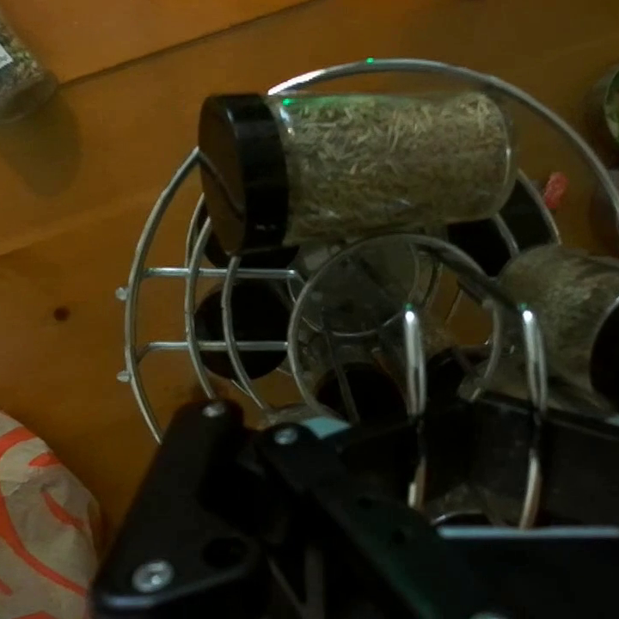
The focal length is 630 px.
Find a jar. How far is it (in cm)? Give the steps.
Position in the image: (330, 166)
Edge pixels: (351, 94), (364, 235)
Span in the image = sqrt((364 - 351)**2 + (235 - 94)**2) = 142 px
True span ~ 4.2 cm
Depth = focal length * true span / span in the image = 630 * 4.2 / 142 = 18.6 cm
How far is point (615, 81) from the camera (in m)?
0.406
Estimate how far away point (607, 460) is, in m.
0.104
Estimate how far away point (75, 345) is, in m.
0.415
